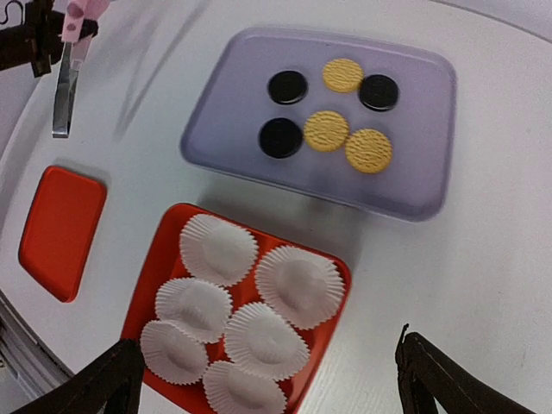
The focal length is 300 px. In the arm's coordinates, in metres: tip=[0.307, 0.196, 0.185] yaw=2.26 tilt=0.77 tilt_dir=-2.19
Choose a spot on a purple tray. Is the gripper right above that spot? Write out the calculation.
Purple tray: pixel (235, 107)
Going straight down, the gripper lands at: (313, 315)
Gap right in the picture ≈ -0.083 m
Gap up in the picture ≈ 0.237 m
Picture right, in the arm's axes = (cos(yaw), sin(yaw)) = (cos(2.26), sin(2.26)) = (-0.636, 0.772)
Picture up, in the arm's axes = (-sin(yaw), cos(yaw)) = (-0.772, -0.636)
Move = gap right · picture right + gap up · picture up = -0.083 · (-0.636, 0.772) + 0.237 · (-0.772, -0.636) = (-0.130, -0.215) m
Target = tip + move = (0.307, 0.196) + (-0.130, -0.215) = (0.177, -0.019) m
Length of the move = √((-0.130)² + (-0.215)²) = 0.251 m
Lined up (within 0.02 m)? 0.251 ≥ 0.02, so no
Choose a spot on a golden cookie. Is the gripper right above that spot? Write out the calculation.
Golden cookie: pixel (368, 150)
Going straight down, the gripper lands at: (313, 315)
Gap right in the picture ≈ 0.064 m
Gap up in the picture ≈ 0.155 m
Picture right, in the arm's axes = (cos(yaw), sin(yaw)) = (cos(2.26), sin(2.26)) = (-0.636, 0.772)
Picture up, in the arm's axes = (-sin(yaw), cos(yaw)) = (-0.772, -0.636)
Move = gap right · picture right + gap up · picture up = 0.064 · (-0.636, 0.772) + 0.155 · (-0.772, -0.636) = (-0.160, -0.049) m
Target = tip + move = (0.307, 0.196) + (-0.160, -0.049) = (0.147, 0.147) m
Length of the move = √((-0.160)² + (-0.049)²) = 0.167 m
Lined up (within 0.02 m)? 0.167 ≥ 0.02, so no
